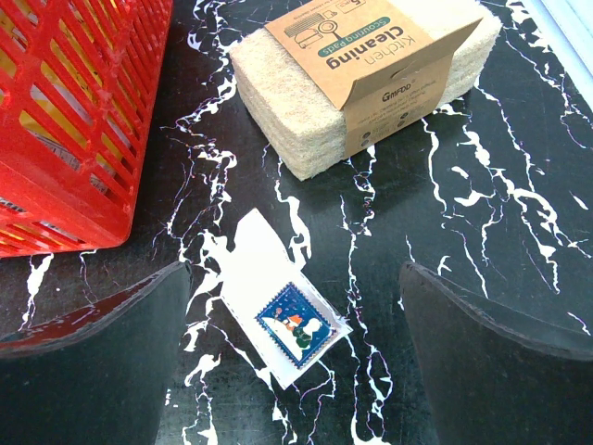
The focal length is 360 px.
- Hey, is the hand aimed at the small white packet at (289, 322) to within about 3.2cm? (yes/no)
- no
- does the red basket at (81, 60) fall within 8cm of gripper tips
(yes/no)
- no
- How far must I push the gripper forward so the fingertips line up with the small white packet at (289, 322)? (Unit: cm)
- about 0.7cm
